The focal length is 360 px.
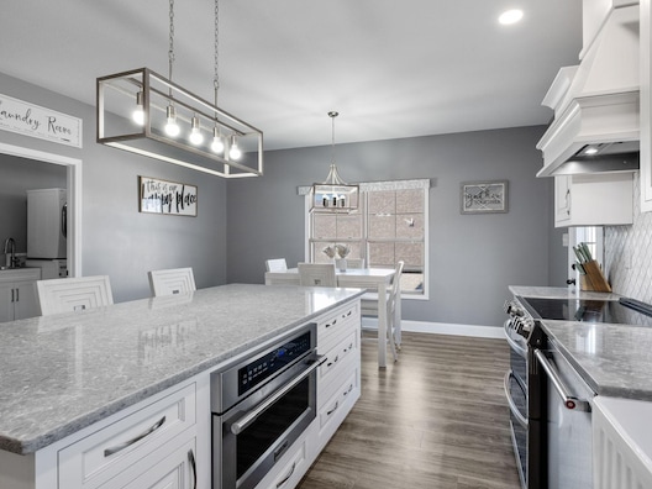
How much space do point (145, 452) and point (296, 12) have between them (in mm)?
2378

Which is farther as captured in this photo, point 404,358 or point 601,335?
point 404,358

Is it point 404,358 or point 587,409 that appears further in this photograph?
point 404,358

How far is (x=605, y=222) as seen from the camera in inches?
80.7

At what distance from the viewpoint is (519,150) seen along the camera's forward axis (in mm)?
4275

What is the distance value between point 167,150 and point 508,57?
13.5 feet

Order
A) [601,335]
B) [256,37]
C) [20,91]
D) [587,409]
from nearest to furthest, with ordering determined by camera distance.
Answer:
[587,409] < [601,335] < [256,37] < [20,91]

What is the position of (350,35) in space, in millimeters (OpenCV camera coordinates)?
(172, -1436, 2465)

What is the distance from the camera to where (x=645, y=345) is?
112 cm

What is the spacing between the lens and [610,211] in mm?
2040

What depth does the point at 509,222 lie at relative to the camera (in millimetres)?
4332

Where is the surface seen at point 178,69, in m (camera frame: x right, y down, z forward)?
(-1.21, -1.45, 3.07)

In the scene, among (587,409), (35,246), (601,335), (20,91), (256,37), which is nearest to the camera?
(587,409)

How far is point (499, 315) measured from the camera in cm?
435

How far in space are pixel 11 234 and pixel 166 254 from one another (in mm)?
1916

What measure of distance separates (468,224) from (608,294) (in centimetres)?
243

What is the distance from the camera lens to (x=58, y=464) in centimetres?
73

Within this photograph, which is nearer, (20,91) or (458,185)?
(20,91)

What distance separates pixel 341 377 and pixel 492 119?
11.1ft

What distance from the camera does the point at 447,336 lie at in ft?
14.9

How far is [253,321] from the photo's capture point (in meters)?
1.56

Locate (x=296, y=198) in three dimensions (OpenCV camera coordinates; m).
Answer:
(-0.42, -0.70, 5.47)

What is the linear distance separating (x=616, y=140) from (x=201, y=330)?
172 cm
